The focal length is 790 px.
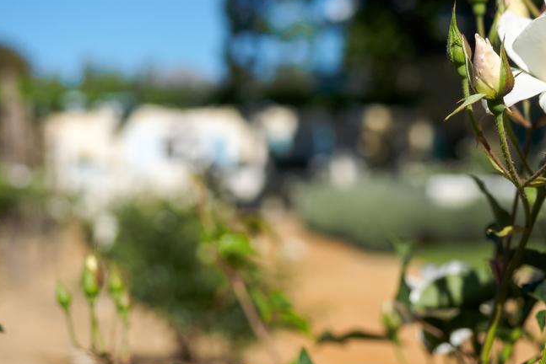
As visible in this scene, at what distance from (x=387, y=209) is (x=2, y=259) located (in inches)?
179

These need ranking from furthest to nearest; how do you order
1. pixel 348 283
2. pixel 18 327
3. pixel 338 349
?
pixel 348 283, pixel 18 327, pixel 338 349

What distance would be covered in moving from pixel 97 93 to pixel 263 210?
5.51m

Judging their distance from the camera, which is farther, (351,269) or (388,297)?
(351,269)

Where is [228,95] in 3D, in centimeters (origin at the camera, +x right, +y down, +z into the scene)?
(-81, -157, 1429)

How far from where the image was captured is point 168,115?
17.3 m

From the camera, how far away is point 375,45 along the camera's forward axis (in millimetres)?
11497

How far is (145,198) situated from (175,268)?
613 mm

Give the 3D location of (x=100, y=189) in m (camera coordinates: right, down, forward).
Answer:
(-1.75, 0.07, 7.99)

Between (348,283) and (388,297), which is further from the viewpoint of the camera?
(348,283)

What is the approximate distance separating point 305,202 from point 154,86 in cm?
781

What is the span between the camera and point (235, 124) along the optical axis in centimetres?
1948

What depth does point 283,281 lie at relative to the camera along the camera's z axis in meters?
4.98

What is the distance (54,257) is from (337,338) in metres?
8.06

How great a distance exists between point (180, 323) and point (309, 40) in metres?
9.17

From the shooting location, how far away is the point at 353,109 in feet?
48.6

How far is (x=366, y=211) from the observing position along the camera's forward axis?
388 inches

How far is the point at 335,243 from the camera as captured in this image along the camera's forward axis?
34.7 ft

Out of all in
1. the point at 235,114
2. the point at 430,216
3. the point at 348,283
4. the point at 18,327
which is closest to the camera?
the point at 18,327

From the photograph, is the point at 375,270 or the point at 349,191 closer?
the point at 375,270

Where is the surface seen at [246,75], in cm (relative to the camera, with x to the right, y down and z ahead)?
(-46, -189, 1392)

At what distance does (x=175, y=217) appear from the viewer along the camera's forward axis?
505cm

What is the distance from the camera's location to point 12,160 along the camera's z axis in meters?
8.20
